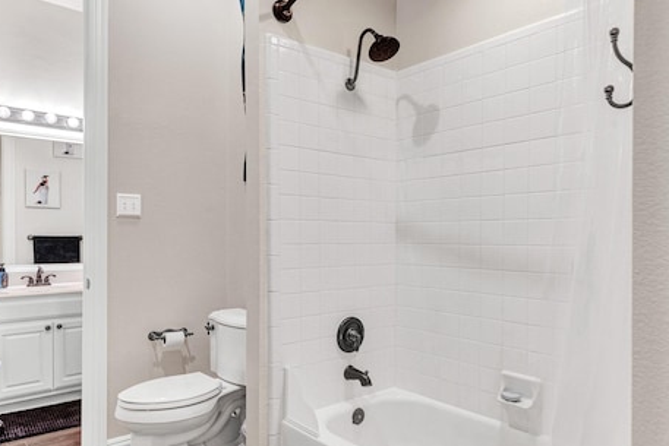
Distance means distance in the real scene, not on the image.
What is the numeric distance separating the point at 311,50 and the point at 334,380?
1457 millimetres

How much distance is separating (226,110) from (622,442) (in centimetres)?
250

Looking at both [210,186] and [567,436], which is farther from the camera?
[210,186]

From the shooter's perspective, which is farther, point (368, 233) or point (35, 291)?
point (35, 291)

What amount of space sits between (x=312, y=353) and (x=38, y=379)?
213cm

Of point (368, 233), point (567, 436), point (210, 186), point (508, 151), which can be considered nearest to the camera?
point (567, 436)

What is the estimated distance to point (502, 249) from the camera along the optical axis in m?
1.97

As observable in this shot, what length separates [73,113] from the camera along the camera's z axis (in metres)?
3.72

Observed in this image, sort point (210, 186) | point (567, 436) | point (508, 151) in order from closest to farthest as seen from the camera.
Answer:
point (567, 436) → point (508, 151) → point (210, 186)

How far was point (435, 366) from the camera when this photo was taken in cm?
220

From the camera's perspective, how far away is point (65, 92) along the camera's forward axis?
11.9 ft

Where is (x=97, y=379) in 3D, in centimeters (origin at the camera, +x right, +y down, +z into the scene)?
(-116, 77, 235)

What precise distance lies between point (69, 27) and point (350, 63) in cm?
222

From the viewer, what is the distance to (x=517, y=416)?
6.04 ft

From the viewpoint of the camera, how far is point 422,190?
2.30m

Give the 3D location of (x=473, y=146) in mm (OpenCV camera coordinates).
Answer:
(589, -321, 2091)

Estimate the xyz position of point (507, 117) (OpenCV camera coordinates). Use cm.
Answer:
(69, -42, 197)

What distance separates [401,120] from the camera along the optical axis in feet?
7.93

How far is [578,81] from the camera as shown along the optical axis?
1.24m

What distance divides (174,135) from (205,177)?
28 cm

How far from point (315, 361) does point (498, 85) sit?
138 cm

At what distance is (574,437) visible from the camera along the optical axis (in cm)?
109

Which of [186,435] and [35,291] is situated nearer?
[186,435]
